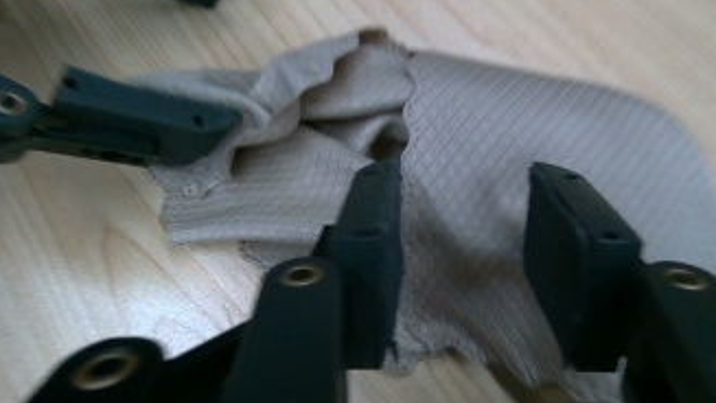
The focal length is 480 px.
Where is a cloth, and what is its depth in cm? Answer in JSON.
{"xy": [351, 101], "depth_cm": 10.9}
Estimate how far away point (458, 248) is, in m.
0.099
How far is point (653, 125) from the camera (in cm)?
10.4
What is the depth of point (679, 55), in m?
0.166
